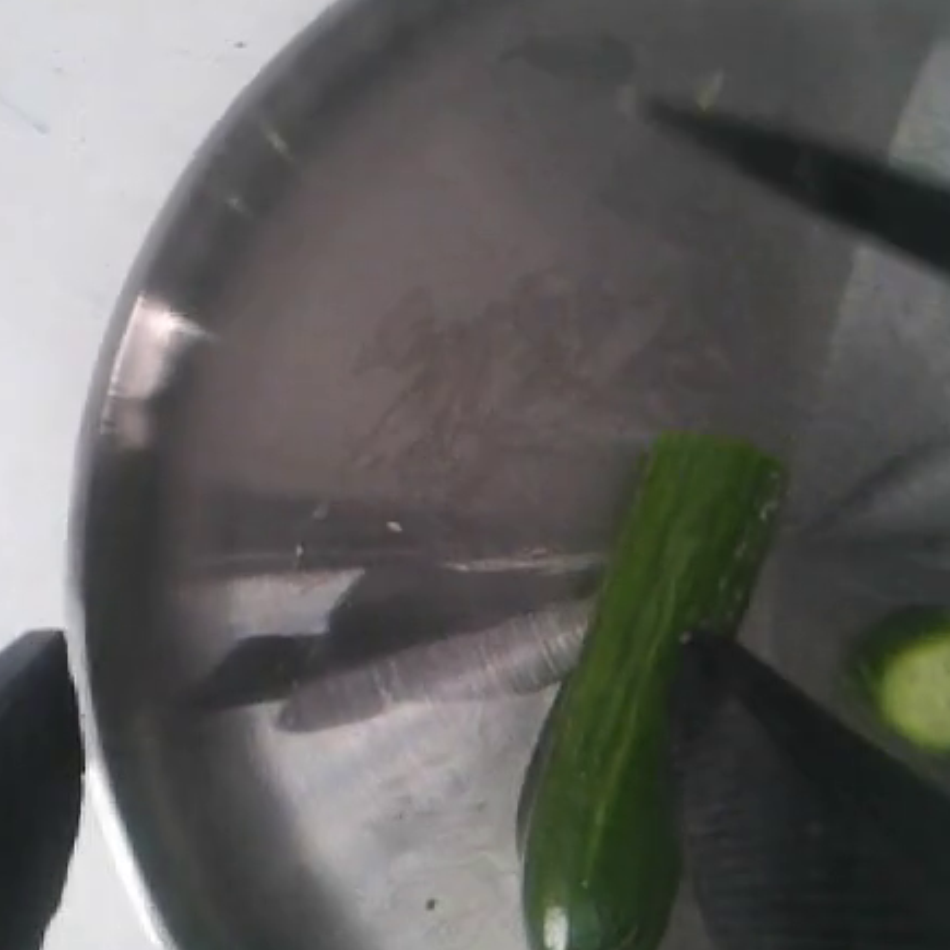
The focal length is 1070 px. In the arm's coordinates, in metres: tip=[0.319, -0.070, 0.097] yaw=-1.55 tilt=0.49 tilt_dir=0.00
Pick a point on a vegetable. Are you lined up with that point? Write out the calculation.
Vegetable: at (638, 710)
Going straight down, the gripper lands at: (364, 647)
Gap right in the picture ≈ 0.042 m
Gap up in the picture ≈ -0.006 m
Picture right, in the arm's axes = (cos(yaw), sin(yaw)) = (cos(-1.55), sin(-1.55)) = (0.021, -1.000)
Picture up, in the arm's axes = (-sin(yaw), cos(yaw)) = (1.000, 0.021)
Move = gap right * picture right + gap up * picture up = 0.042 * (0.021, -1.000) + (-0.006) * (1.000, 0.021) = (-0.005, -0.042) m
Goal = tip + move = (0.319, -0.070) + (-0.005, -0.042) = (0.314, -0.112) m
Distance to move = sqrt((-0.005)^2 + (-0.042)^2) = 0.042 m
Lined up (within 0.02 m)? 0.042 >= 0.02, so no
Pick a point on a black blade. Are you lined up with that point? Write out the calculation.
Black blade: at (889, 195)
Going straight down, the gripper lands at: (364, 647)
Gap right in the picture ≈ 0.102 m
Gap up in the picture ≈ 0.087 m
Picture right, in the arm's axes = (cos(yaw), sin(yaw)) = (cos(-1.55), sin(-1.55)) = (0.021, -1.000)
Picture up, in the arm's axes = (-sin(yaw), cos(yaw)) = (1.000, 0.021)
Move = gap right * picture right + gap up * picture up = 0.102 * (0.021, -1.000) + 0.087 * (1.000, 0.021) = (0.089, -0.100) m
Goal = tip + move = (0.319, -0.070) + (0.089, -0.100) = (0.408, -0.170) m
Distance to move = sqrt(0.089^2 + (-0.100)^2) = 0.134 m
Lined up (within 0.02 m)? 0.134 >= 0.02, so no
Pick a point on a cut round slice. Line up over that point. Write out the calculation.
Cut round slice: at (933, 682)
Going straight down, the gripper lands at: (364, 647)
Gap right in the picture ≈ 0.104 m
Gap up in the picture ≈ -0.005 m
Picture right, in the arm's axes = (cos(yaw), sin(yaw)) = (cos(-1.55), sin(-1.55)) = (0.021, -1.000)
Picture up, in the arm's axes = (-sin(yaw), cos(yaw)) = (1.000, 0.021)
Move = gap right * picture right + gap up * picture up = 0.104 * (0.021, -1.000) + (-0.005) * (1.000, 0.021) = (-0.003, -0.104) m
Goal = tip + move = (0.319, -0.070) + (-0.003, -0.104) = (0.316, -0.174) m
Distance to move = sqrt((-0.003)^2 + (-0.104)^2) = 0.104 m
Lined up already (within 0.02 m)? 0.104 >= 0.02, so no
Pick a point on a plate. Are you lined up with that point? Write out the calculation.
Plate: at (387, 339)
Going straight down, the gripper lands at: (364, 647)
Gap right in the picture ≈ 0.004 m
Gap up in the picture ≈ 0.060 m
Picture right, in the arm's axes = (cos(yaw), sin(yaw)) = (cos(-1.55), sin(-1.55)) = (0.021, -1.000)
Picture up, in the arm's axes = (-sin(yaw), cos(yaw)) = (1.000, 0.021)
Move = gap right * picture right + gap up * picture up = 0.004 * (0.021, -1.000) + 0.060 * (1.000, 0.021) = (0.060, -0.003) m
Goal = tip + move = (0.319, -0.070) + (0.060, -0.003) = (0.379, -0.073) m
Distance to move = sqrt(0.060^2 + (-0.003)^2) = 0.060 m
Lined up (within 0.02 m)? 0.060 >= 0.02, so no
